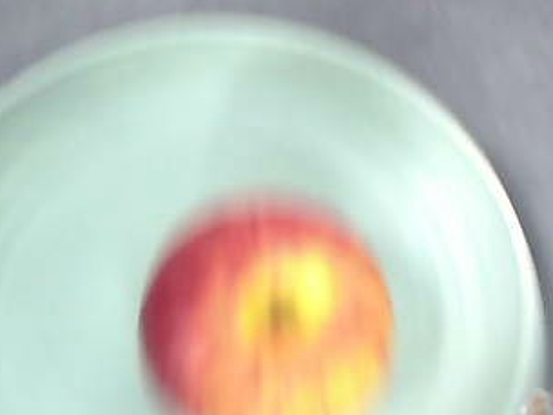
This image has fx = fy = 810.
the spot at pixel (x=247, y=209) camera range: 211 mm
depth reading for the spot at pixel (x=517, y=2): 303 mm
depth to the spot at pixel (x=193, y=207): 280 mm
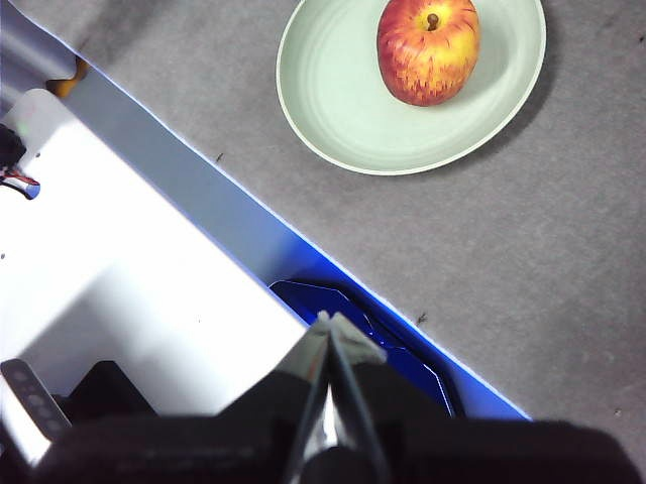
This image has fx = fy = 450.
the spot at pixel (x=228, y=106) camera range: 403 mm
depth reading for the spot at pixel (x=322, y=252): 351 mm
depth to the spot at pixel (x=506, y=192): 321 mm
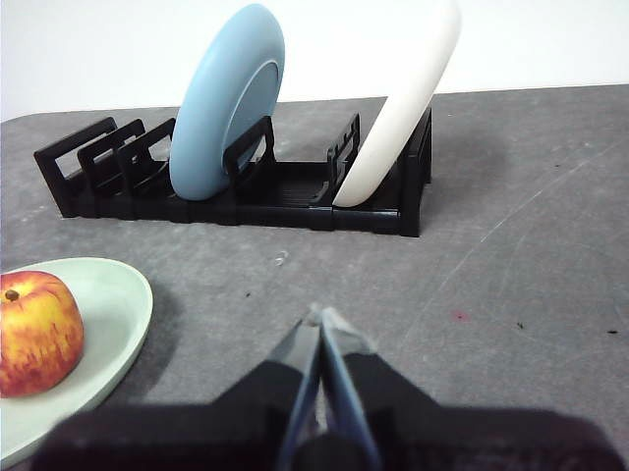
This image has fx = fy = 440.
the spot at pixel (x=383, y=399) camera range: 81 mm
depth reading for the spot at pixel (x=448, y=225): 395 mm
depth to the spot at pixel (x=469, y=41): 675 mm
